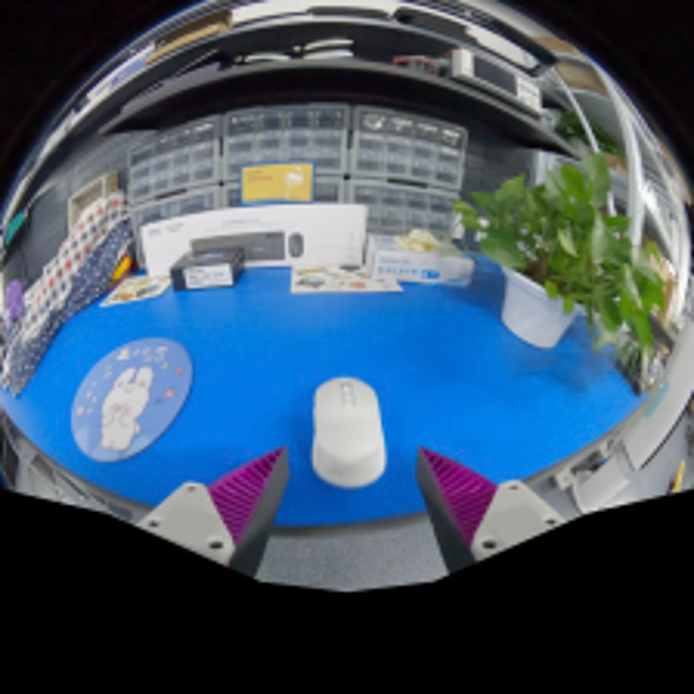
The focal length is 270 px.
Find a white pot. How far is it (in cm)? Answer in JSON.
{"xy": [537, 308], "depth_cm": 34.3}
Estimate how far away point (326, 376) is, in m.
0.309
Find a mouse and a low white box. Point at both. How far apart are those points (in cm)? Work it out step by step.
Mouse: at (348, 429), depth ≈ 21.8 cm
Low white box: at (237, 249), depth ≈ 51.0 cm
Offset in the image plane ≈ 35.7 cm
Depth offset = 51.0 - 21.8 = 29.2 cm
Straight-line distance = √(offset in the image plane² + depth offset²) = √(35.7² + 29.2²) = 46.1 cm
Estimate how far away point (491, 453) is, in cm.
22.9
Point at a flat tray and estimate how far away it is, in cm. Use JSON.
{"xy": [137, 289], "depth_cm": 47.9}
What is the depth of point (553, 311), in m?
0.327
